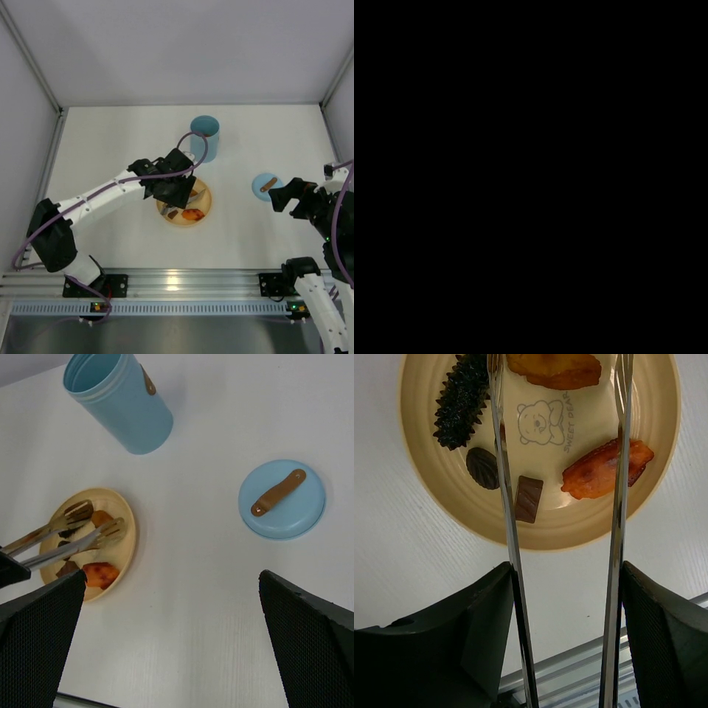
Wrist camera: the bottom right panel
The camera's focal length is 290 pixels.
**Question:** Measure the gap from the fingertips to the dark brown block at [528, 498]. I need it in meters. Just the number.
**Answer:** 0.10

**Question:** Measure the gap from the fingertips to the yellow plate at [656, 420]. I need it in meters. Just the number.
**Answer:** 0.15

